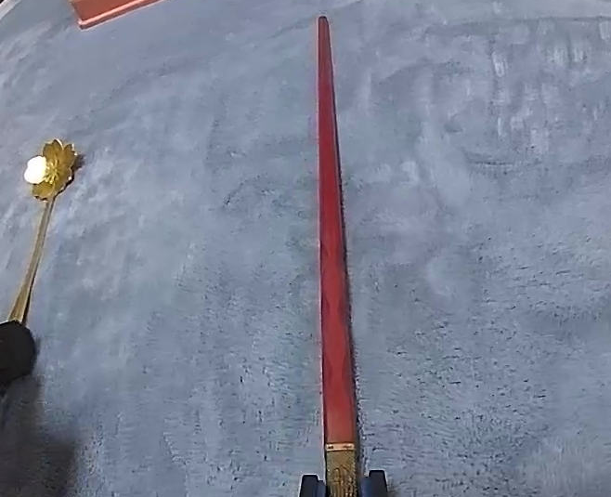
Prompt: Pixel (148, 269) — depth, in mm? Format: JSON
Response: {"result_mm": 188}

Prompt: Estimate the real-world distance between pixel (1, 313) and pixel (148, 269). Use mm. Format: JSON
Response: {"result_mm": 71}

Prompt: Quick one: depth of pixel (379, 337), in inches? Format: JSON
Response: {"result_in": 5.7}

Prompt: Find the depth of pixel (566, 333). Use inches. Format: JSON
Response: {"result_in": 5.0}

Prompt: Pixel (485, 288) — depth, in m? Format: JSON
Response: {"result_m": 0.142}

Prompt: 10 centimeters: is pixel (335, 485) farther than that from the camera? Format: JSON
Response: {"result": true}

